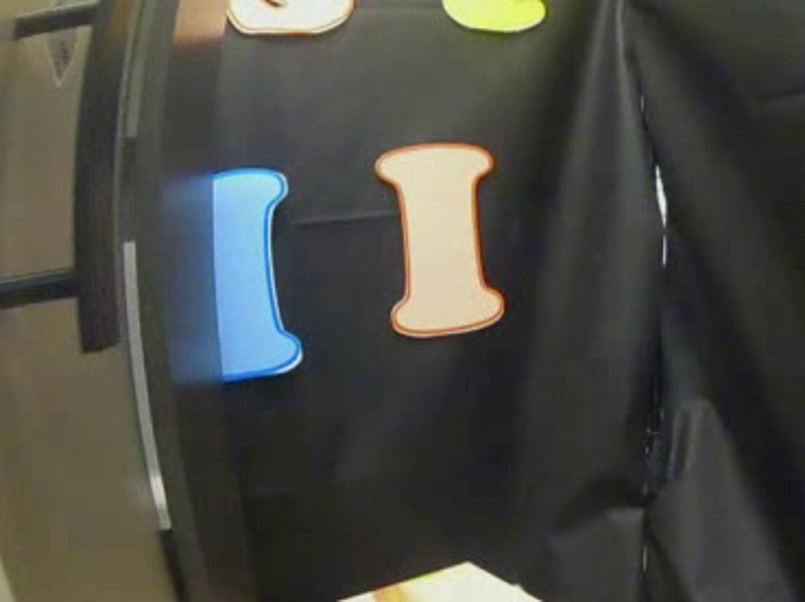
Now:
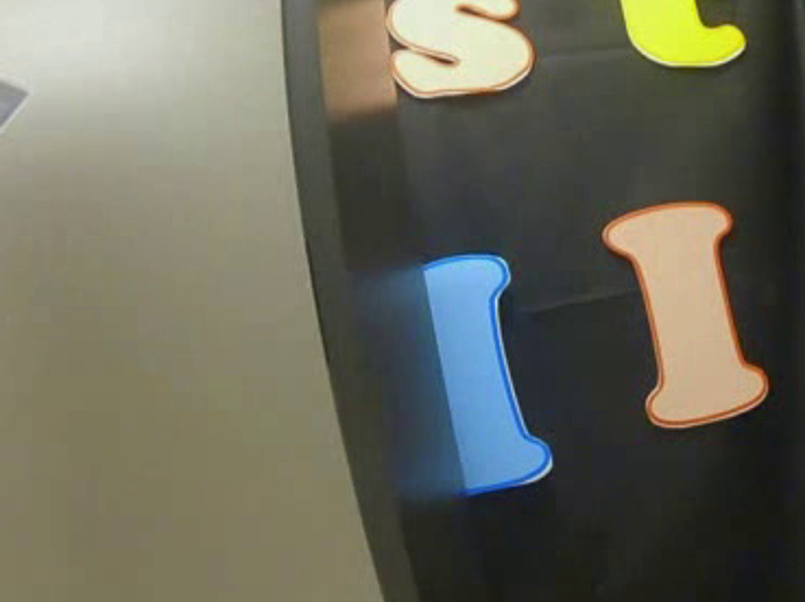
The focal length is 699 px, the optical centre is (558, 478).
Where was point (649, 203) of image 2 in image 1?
[422, 141]
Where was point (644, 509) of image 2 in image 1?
[380, 407]
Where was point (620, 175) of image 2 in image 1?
[404, 115]
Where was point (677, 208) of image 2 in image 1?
[446, 147]
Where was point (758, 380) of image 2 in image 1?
[495, 302]
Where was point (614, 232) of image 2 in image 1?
[385, 162]
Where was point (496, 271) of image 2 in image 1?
[274, 185]
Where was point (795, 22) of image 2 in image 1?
[598, 2]
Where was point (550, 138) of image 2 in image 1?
[349, 78]
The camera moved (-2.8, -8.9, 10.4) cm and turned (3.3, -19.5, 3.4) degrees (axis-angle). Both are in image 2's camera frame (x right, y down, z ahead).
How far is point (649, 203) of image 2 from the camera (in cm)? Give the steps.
In image 1: (422, 141)
Lens distortion: too large to triangulate
Estimated depth ≈ 78.5 cm
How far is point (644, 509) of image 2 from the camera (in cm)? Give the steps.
In image 1: (380, 407)
Lens distortion: too large to triangulate
Estimated depth ≈ 83.6 cm
